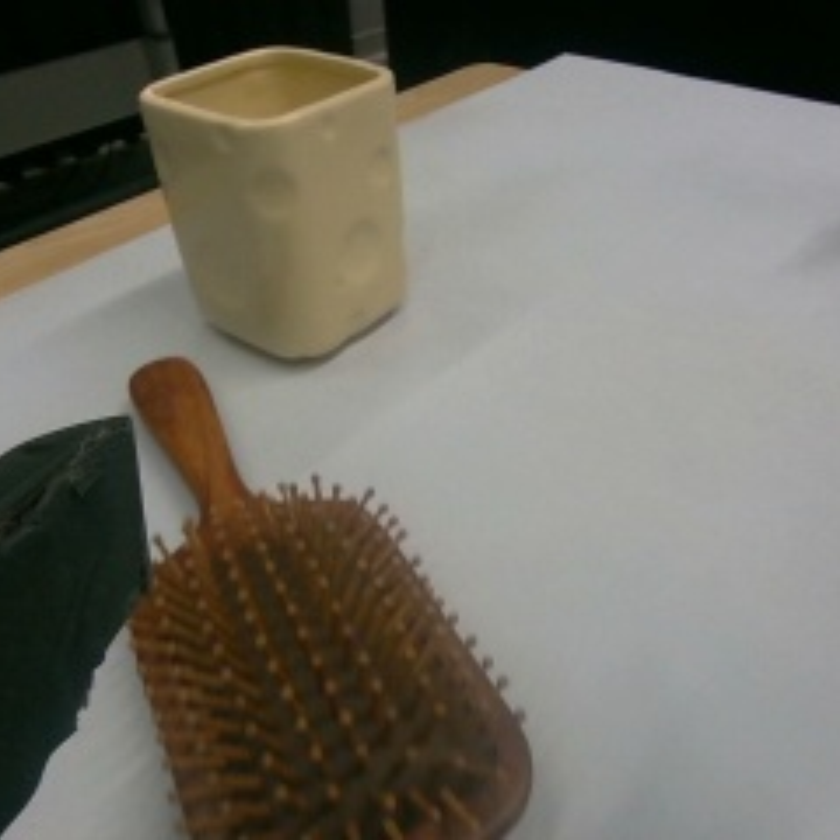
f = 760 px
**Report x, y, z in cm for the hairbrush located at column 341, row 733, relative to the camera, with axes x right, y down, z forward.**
[-2.5, 7.2, 17.5]

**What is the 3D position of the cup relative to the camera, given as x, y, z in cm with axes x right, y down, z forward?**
[-6.4, -10.7, 27.2]

